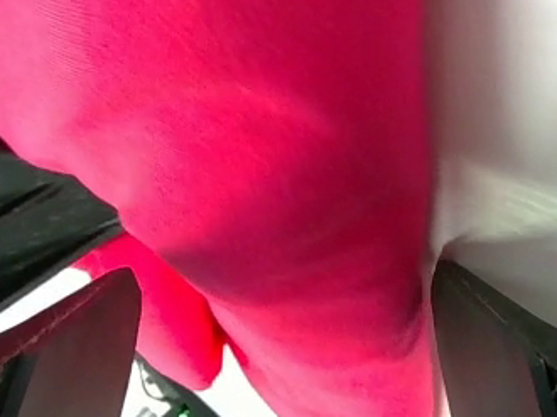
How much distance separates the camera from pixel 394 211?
0.118m

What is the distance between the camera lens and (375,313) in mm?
133

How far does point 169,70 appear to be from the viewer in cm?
10.5

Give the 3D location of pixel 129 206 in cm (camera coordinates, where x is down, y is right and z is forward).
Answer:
(0.0, -2.8, 12.9)

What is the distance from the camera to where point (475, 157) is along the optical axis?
11.0cm

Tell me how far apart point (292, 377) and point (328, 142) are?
0.234 feet

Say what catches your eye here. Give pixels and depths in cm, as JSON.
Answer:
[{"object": "crimson cloth", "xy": [240, 86], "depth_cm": 10.4}]

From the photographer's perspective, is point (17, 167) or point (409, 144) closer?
point (409, 144)

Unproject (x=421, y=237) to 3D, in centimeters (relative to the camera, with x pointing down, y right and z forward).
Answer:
(0.6, 2.8, 12.9)

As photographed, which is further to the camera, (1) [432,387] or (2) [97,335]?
(1) [432,387]

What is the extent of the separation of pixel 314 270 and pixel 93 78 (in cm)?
5.2

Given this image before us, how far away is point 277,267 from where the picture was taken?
12.6 cm

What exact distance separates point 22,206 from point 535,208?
144 mm

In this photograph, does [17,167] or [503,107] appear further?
[17,167]

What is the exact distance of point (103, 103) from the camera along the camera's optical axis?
4.45 inches

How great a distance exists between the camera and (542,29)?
85 mm

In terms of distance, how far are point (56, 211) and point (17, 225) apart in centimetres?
1.2

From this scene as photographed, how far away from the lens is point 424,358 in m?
0.154
